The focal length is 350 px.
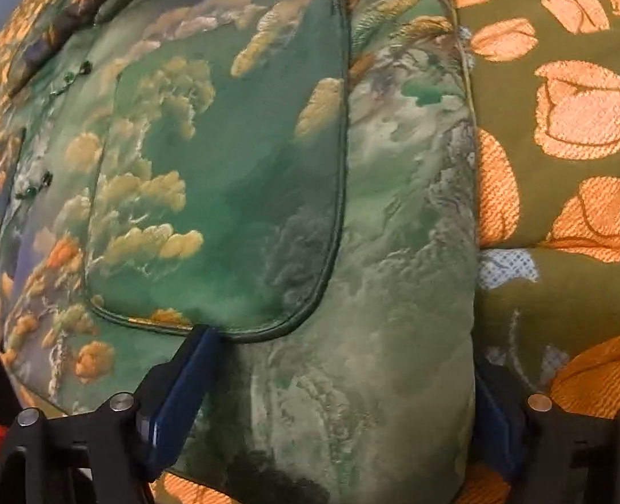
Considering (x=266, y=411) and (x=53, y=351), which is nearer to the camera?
(x=266, y=411)

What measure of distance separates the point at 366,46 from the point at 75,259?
6.96 inches

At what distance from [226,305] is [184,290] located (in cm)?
2.0

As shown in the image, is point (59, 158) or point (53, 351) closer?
point (53, 351)

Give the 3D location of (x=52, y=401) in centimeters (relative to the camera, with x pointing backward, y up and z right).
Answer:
(-14.3, -8.4, -14.4)

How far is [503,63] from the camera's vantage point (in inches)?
4.48

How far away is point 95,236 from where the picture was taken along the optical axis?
15.5 cm

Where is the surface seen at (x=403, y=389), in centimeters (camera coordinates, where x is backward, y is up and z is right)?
(-8.3, -3.5, 2.3)

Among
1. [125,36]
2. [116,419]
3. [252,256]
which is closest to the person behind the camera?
[116,419]

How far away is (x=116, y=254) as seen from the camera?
0.144 meters

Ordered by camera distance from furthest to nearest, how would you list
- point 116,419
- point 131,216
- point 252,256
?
point 131,216 > point 252,256 > point 116,419

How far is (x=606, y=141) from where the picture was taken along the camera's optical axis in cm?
9.2

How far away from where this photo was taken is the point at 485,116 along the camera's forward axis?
115 millimetres

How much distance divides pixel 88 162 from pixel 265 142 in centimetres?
12.6

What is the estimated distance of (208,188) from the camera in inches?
5.09

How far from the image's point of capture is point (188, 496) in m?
0.121

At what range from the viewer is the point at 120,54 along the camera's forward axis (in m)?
0.180

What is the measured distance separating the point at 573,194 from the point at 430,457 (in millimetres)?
100

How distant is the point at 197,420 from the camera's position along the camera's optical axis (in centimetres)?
10.7

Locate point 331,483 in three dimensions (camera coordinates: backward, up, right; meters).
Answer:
(-0.083, -0.065, 0.005)

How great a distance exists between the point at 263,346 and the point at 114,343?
7.9 cm

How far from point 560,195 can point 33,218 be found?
0.305m

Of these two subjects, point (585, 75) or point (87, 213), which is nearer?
point (585, 75)
